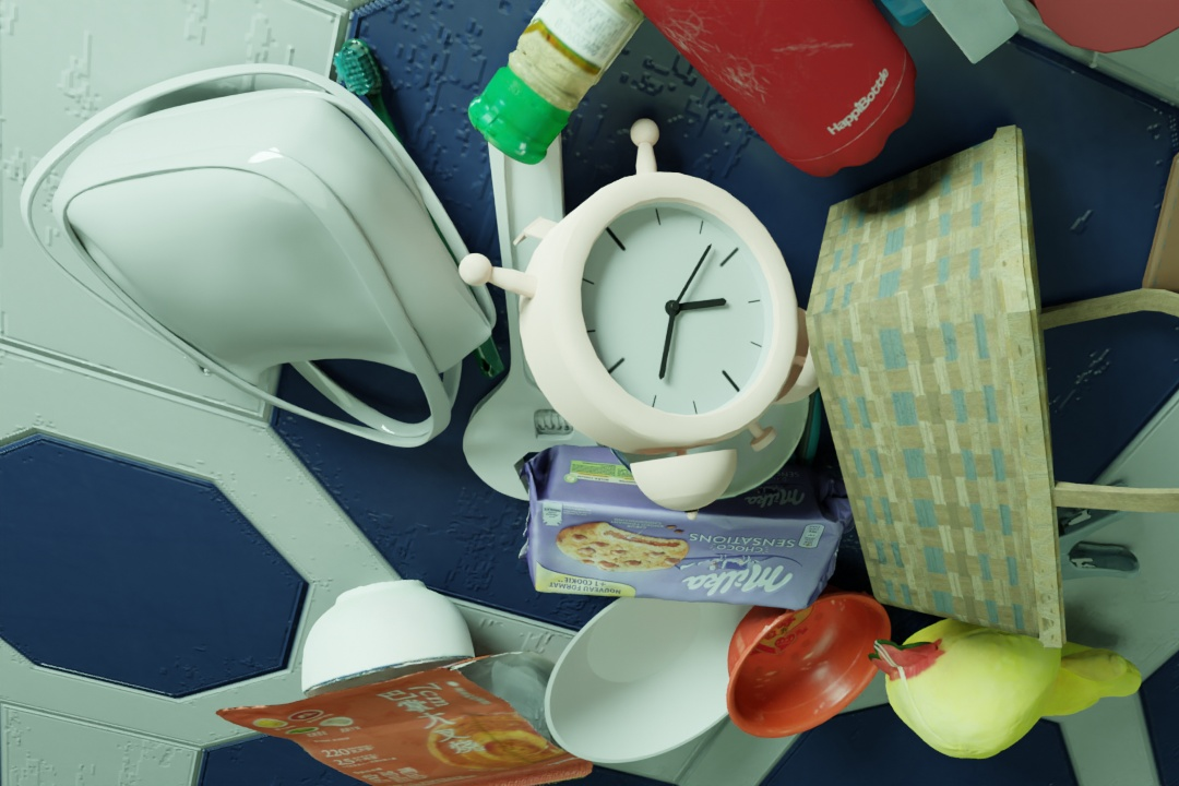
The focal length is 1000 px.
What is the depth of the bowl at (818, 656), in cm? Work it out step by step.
Edges: (730, 639), (889, 639)
True size ≈ 11.1 cm
Apparent size = 889 - 730 = 159 px
Depth = focal length * true size / apparent size = 1000 * 11.1 / 159 = 69.8 cm
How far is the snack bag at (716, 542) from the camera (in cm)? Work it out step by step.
Edges: (528, 517), (841, 538)
True size ≈ 19.3 cm
Apparent size = sqrt((841 - 528)^2 + (538 - 517)^2) = 314 px
Depth = focal length * true size / apparent size = 1000 * 19.3 / 314 = 61.5 cm
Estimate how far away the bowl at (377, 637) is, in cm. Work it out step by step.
Edges: (301, 663), (468, 626)
True size ≈ 11.8 cm
Apparent size = sqrt((468 - 301)^2 + (663 - 626)^2) = 171 px
Depth = focal length * true size / apparent size = 1000 * 11.8 / 171 = 69.0 cm
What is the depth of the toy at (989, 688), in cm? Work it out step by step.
Edges: (876, 640), (1136, 691)
True size ≈ 18.7 cm
Apparent size = sqrt((1136 - 876)^2 + (691 - 640)^2) = 265 px
Depth = focal length * true size / apparent size = 1000 * 18.7 / 265 = 70.6 cm
